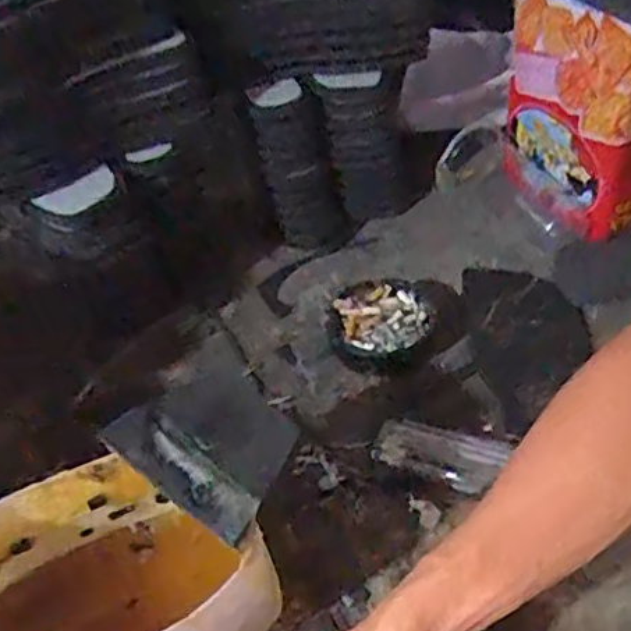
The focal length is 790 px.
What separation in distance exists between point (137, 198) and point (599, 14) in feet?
1.452

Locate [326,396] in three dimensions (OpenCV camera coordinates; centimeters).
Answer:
(1.0, 7.1, 69.2)

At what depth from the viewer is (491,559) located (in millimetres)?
408

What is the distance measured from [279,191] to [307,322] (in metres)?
0.157

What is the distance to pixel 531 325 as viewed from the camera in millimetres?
736

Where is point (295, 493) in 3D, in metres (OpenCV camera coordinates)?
(-0.016, 0.143, 0.625)

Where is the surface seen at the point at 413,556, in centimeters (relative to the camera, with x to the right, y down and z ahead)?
(7.3, 18.1, 58.3)

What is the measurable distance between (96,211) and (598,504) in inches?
19.15

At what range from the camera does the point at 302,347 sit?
2.425 feet

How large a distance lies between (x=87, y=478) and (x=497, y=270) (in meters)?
0.460

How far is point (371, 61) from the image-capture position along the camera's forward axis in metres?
0.847

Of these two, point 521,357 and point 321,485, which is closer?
point 321,485

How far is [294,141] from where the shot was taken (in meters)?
0.812

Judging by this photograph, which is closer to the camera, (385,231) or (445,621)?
(445,621)

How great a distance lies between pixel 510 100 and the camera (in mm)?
846

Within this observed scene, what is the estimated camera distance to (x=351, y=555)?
0.590 meters

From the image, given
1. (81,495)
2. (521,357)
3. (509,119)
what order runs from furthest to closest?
(509,119) → (521,357) → (81,495)

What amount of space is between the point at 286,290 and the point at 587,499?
1.475ft

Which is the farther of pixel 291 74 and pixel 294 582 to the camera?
pixel 291 74

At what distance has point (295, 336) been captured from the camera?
2.479 feet

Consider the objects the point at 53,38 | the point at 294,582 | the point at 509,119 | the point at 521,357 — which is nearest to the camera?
the point at 294,582

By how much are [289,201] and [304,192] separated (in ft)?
0.064

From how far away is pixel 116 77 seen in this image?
0.702 metres
